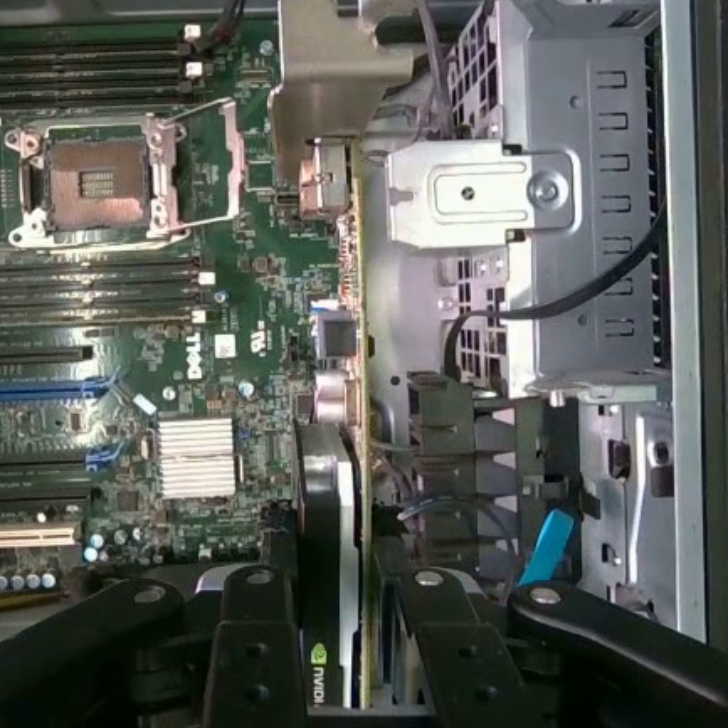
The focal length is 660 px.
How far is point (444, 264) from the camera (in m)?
0.400
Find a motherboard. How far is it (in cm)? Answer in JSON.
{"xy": [98, 306], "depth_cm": 37.6}
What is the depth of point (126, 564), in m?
0.380
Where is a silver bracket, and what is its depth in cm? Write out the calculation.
Pixel: (459, 194)
Edge pixels: (391, 196), (571, 190)
Size in the image = sqrt((571 - 391)**2 + (196 - 190)**2) = 180 px
Actual size ~ 8.3 cm
Depth = focal length * actual size / size in the image = 660 * 8.3 / 180 = 30.4 cm
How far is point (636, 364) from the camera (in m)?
0.305
